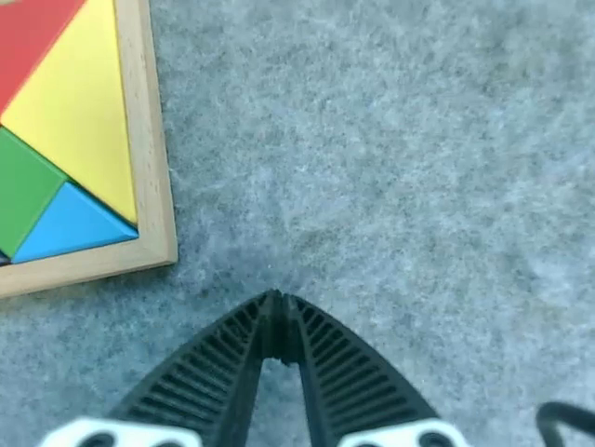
the point at (323,302) depth (inches):
5.4
depth to the point at (22,18) (inches):
6.3
lens-to-point at (462,291) distance (inches):
5.2
